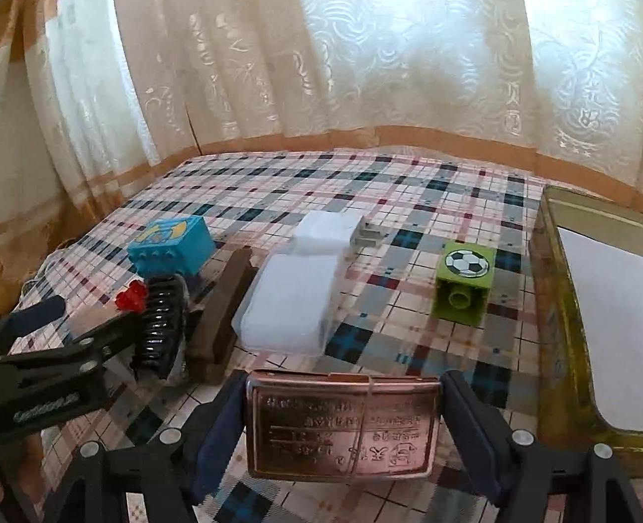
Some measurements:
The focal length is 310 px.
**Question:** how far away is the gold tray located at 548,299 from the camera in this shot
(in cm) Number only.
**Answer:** 14.0

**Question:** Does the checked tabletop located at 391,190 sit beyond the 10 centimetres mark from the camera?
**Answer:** Yes

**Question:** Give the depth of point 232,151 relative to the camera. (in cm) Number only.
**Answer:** 54.0

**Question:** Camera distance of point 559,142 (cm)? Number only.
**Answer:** 26.4

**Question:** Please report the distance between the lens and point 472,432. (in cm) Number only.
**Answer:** 6.9

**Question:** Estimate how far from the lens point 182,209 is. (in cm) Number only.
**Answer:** 37.9

